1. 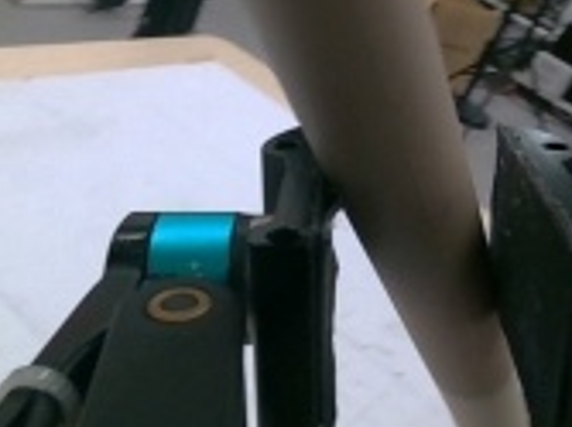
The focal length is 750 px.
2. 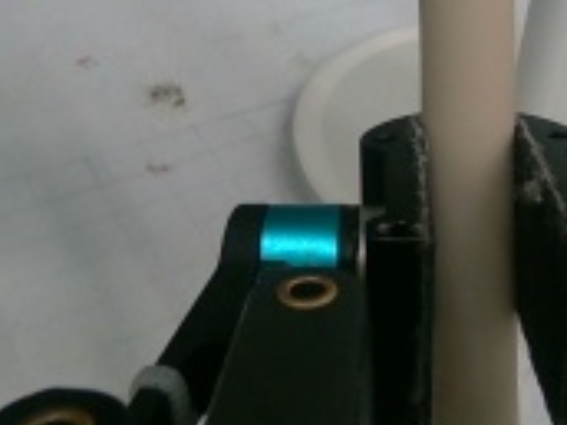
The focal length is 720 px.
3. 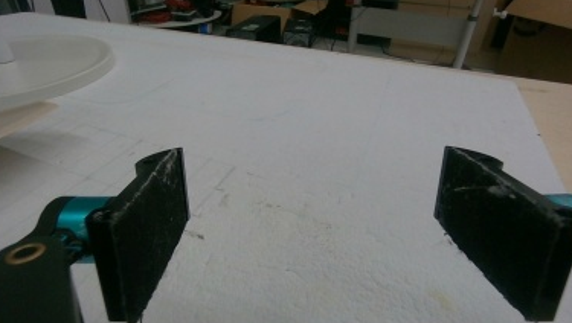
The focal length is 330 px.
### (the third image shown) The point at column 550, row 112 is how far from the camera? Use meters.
0.330 m

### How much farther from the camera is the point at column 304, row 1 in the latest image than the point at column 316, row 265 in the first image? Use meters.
2.605 m

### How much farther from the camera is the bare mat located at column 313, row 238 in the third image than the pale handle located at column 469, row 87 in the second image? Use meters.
0.075 m

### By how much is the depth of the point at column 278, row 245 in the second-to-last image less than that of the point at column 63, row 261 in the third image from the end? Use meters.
0.284 m

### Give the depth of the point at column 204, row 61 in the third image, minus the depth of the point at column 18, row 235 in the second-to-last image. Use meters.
0.096 m

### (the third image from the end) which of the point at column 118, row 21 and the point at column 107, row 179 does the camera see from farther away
the point at column 118, row 21

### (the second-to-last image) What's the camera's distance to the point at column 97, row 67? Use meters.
0.372 m

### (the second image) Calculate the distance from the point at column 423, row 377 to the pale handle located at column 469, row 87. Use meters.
0.038 m

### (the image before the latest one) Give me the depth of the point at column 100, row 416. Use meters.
0.060 m

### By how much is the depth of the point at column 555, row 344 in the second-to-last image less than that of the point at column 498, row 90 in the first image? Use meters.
3.279 m

